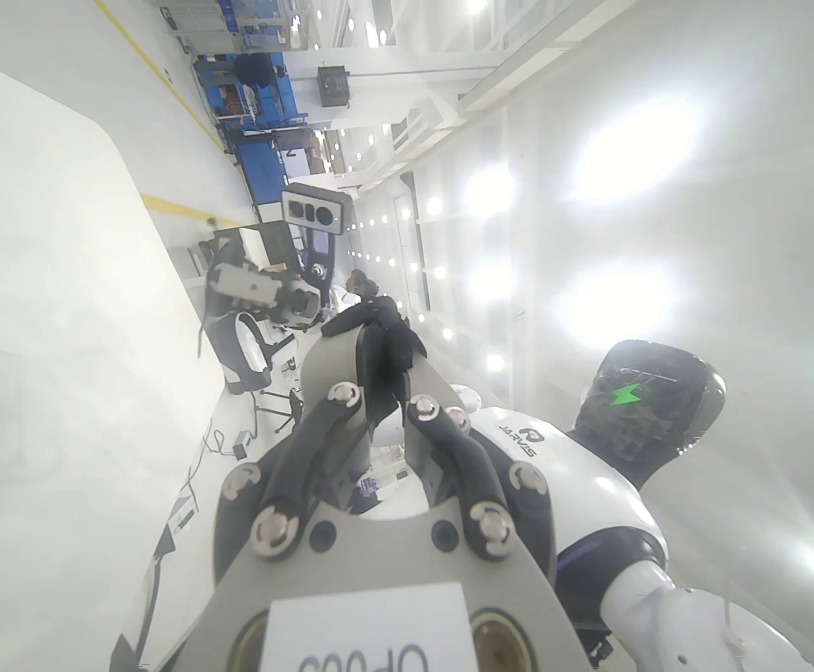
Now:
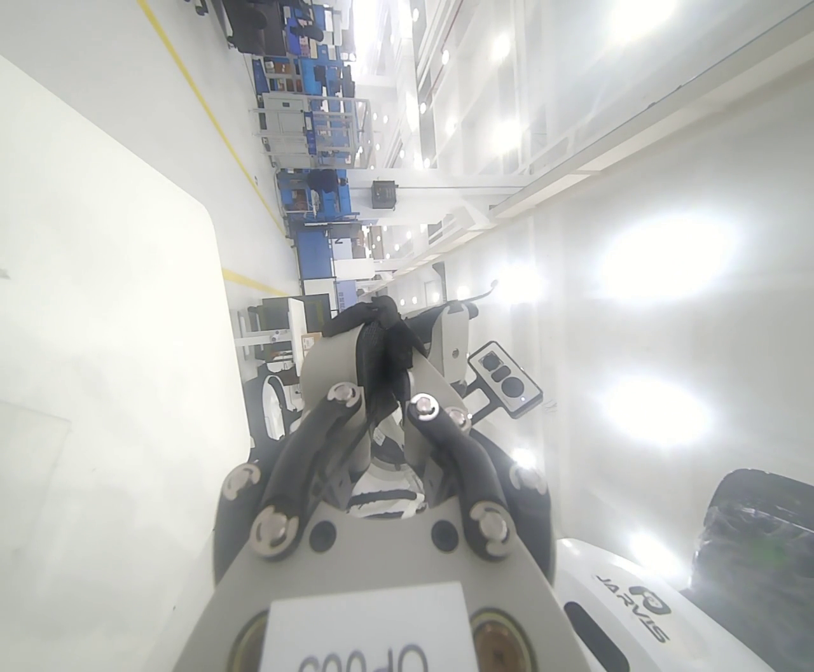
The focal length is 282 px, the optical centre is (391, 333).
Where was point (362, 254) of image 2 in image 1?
[321, 168]
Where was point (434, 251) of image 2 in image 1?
[401, 159]
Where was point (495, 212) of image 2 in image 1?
[465, 104]
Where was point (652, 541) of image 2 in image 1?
hidden
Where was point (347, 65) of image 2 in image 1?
out of view
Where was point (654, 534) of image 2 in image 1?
hidden
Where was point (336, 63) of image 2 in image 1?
out of view
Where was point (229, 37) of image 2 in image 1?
out of view
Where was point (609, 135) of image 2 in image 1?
out of view
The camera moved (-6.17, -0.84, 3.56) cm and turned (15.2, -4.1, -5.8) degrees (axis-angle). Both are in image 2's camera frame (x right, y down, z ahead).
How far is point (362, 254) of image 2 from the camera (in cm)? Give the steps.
In image 1: (321, 168)
Lens distortion: small
With the camera's turn undone = (321, 168) rotated by (-15.2, 4.1, 5.8) degrees = (360, 254)
Parallax in x = 360 - 362 = -2 px, too small to triangulate
Depth by eye ~ 686.6 cm
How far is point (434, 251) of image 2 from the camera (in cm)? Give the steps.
In image 1: (401, 159)
Lens distortion: small
With the camera's turn undone = (401, 159) rotated by (-15.2, 4.1, 5.8) degrees = (431, 251)
Parallax in x = 431 - 434 = -3 px, too small to triangulate
Depth by eye ~ 646.6 cm
